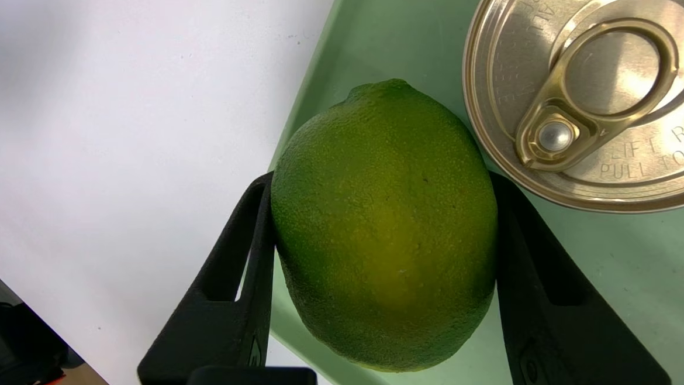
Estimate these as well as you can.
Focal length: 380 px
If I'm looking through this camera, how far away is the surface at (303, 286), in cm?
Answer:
9.7
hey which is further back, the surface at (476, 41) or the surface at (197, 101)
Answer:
surface at (197, 101)
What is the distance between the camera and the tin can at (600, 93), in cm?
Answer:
8.2
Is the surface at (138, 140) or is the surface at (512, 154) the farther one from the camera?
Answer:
surface at (138, 140)
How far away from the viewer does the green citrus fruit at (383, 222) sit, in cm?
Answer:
8.5
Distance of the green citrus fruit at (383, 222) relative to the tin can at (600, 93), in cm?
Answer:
5.5
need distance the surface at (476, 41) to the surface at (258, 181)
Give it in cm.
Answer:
7.1
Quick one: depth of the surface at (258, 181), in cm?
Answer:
11.7
